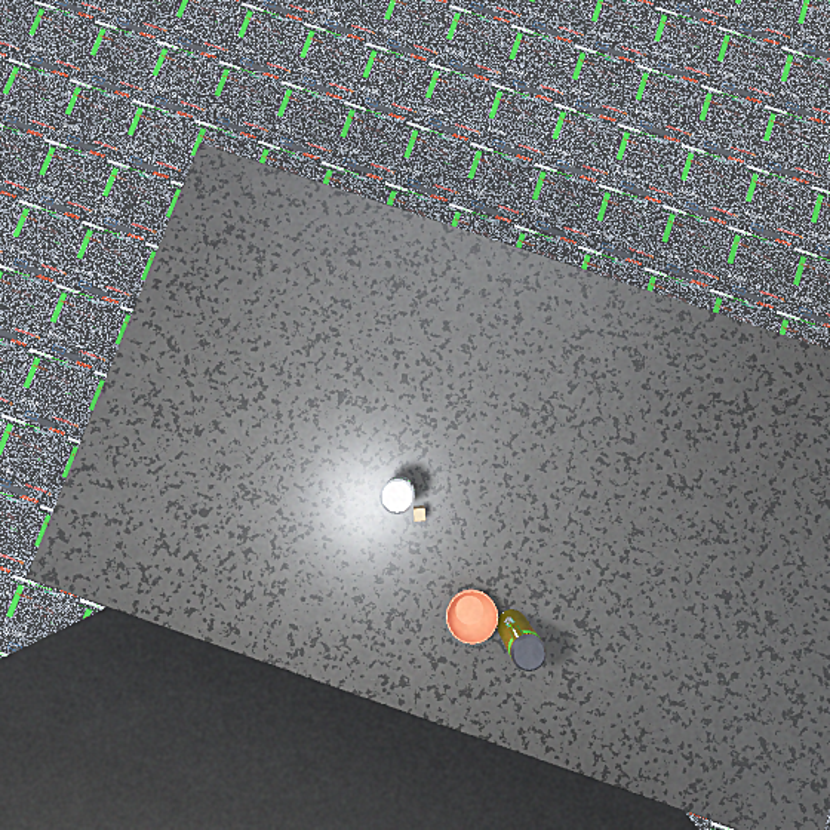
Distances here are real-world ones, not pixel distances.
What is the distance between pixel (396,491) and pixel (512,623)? 28.8 centimetres
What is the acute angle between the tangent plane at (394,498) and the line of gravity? 90°
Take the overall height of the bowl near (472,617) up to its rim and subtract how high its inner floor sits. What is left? 3.8 centimetres
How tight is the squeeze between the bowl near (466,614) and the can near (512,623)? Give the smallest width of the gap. 0.8 centimetres
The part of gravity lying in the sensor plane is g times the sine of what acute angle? 5°
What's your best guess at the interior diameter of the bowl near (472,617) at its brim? 8.2 centimetres
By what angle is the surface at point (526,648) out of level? 1°
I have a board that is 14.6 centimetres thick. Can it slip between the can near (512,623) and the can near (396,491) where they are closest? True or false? true
